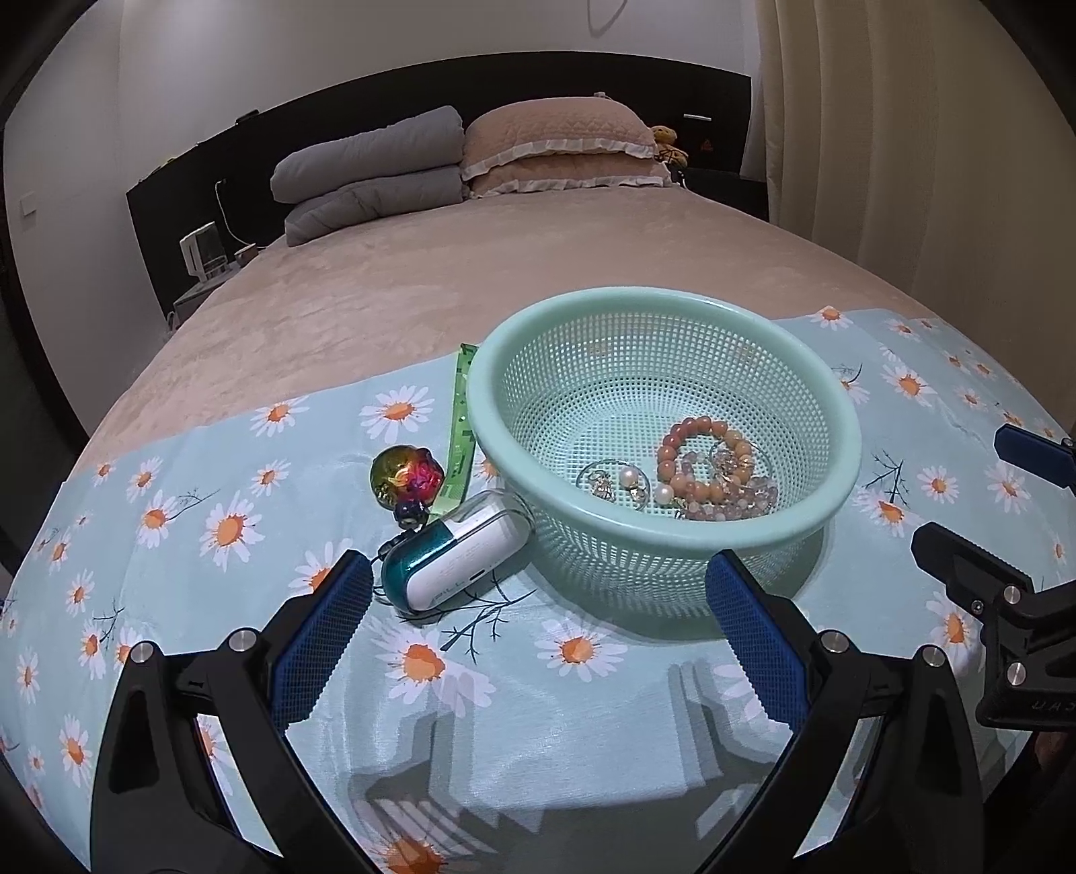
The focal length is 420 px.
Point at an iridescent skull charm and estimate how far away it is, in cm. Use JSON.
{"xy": [407, 478], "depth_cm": 23.3}
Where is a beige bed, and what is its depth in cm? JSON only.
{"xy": [471, 269], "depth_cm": 54.5}
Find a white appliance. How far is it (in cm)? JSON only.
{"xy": [202, 253], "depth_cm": 108.7}
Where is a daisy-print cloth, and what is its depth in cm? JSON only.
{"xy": [539, 706], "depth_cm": 15.1}
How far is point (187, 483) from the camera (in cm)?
26.5
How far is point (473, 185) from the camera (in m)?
1.144
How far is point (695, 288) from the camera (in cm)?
45.7
